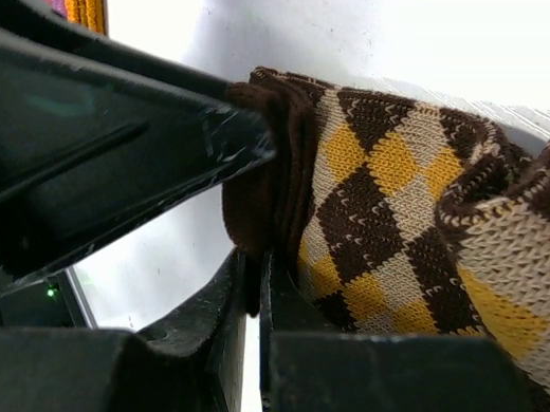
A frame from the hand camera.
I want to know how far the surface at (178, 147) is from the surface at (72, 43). Best guess: 4.6 cm.
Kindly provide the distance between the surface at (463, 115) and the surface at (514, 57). They're about 1.5 cm apart.
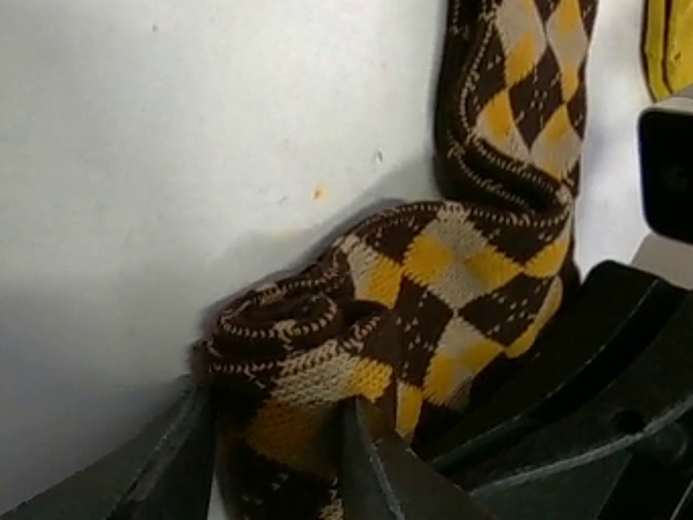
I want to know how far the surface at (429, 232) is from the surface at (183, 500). Best guess: 9.3 cm.
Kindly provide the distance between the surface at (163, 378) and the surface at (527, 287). They're about 10.2 cm apart.
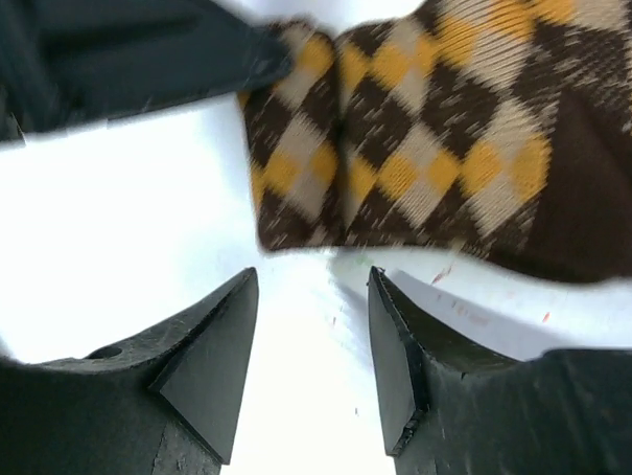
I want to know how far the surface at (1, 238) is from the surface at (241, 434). Best guess: 26.0 cm.
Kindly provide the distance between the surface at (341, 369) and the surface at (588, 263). They're about 10.0 cm apart.
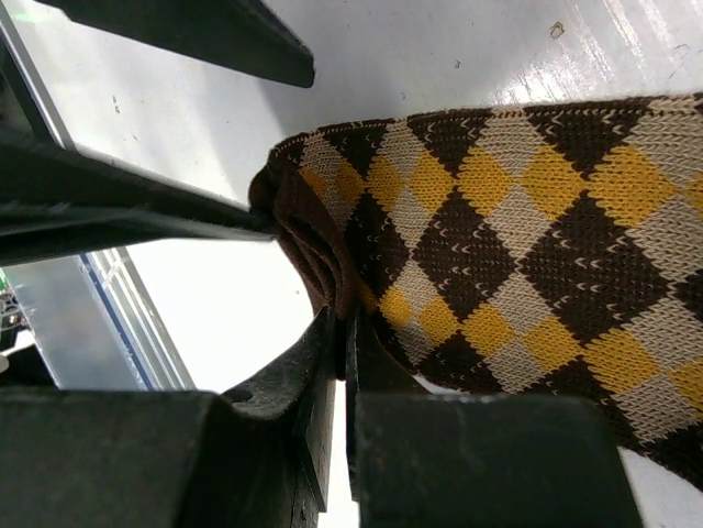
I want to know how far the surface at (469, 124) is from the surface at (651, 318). Best guess: 5.5 cm.
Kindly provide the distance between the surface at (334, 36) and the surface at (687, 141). They're about 9.3 cm apart.
